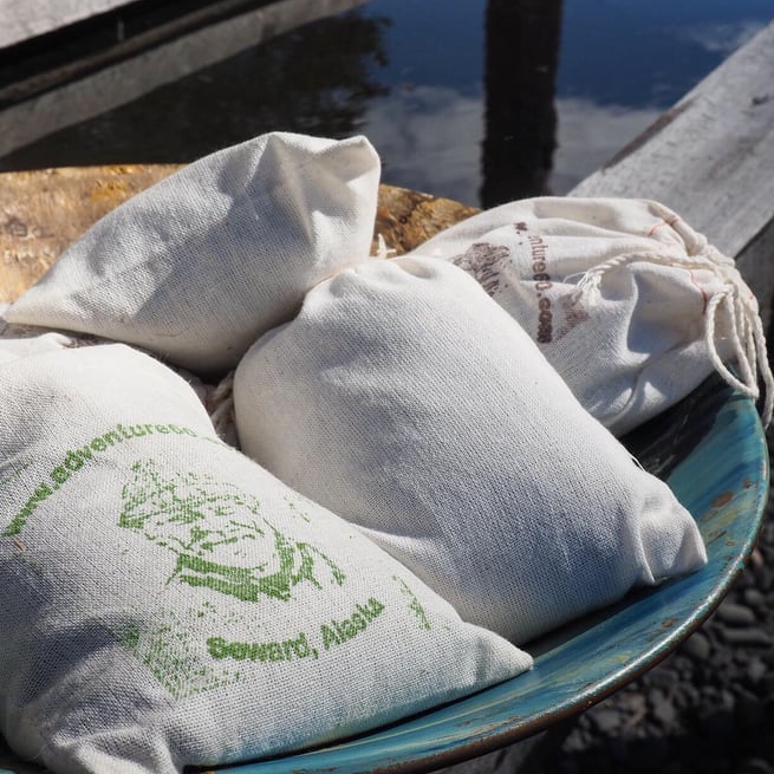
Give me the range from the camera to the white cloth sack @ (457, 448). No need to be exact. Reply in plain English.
From the lens, the white cloth sack @ (457, 448) is about 0.48 metres away.
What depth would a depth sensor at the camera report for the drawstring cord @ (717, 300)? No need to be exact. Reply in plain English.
In camera coordinates, the drawstring cord @ (717, 300) has a depth of 0.54 metres.
